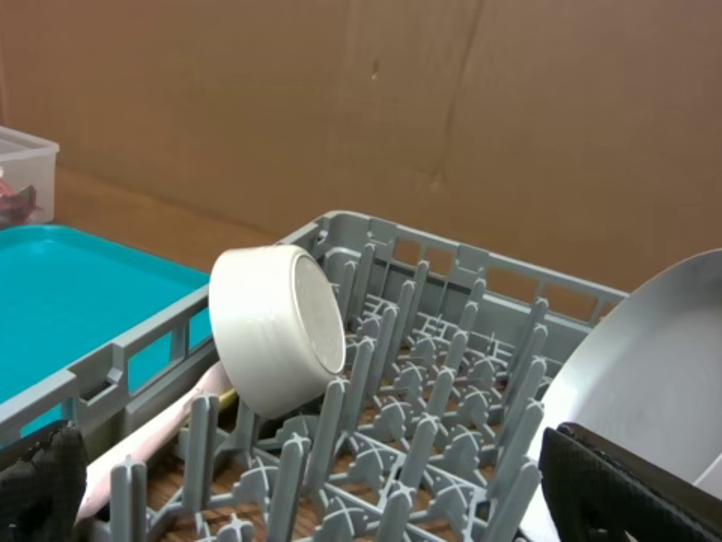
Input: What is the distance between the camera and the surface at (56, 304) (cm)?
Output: roughly 43 centimetres
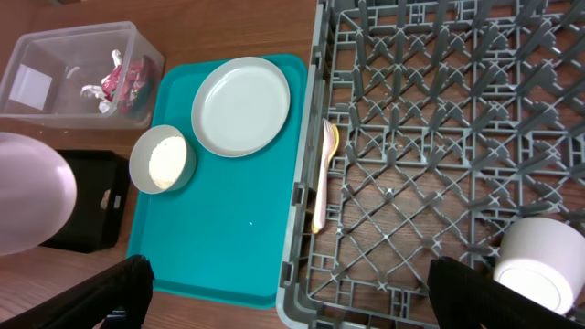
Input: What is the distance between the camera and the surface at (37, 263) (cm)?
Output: roughly 59 centimetres
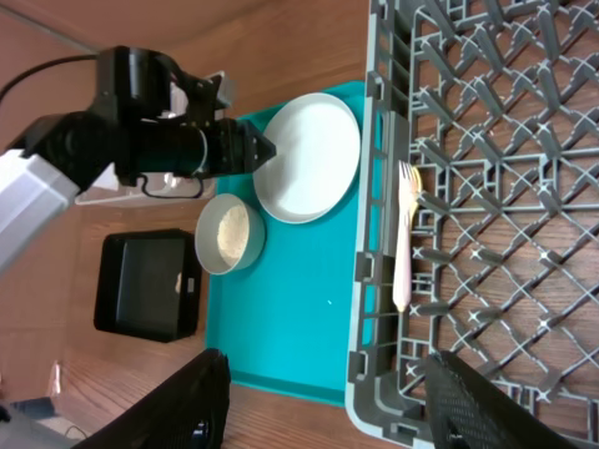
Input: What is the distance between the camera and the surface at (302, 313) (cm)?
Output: roughly 55 centimetres
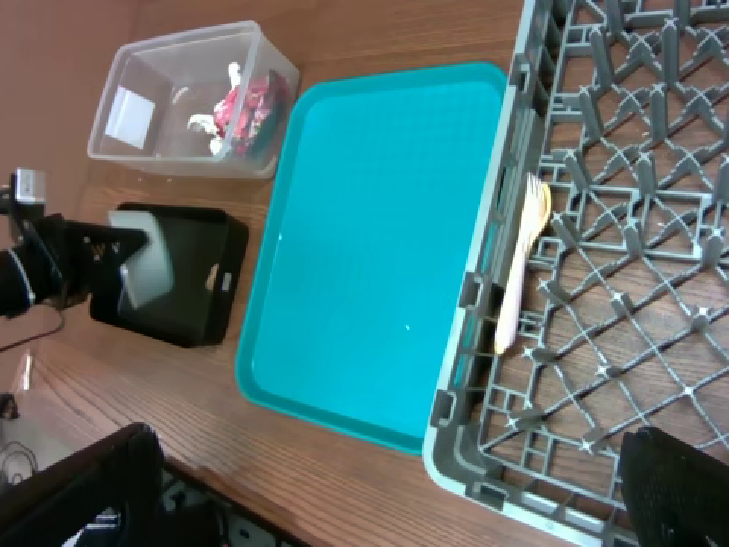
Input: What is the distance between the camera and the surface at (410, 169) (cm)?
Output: roughly 56 centimetres
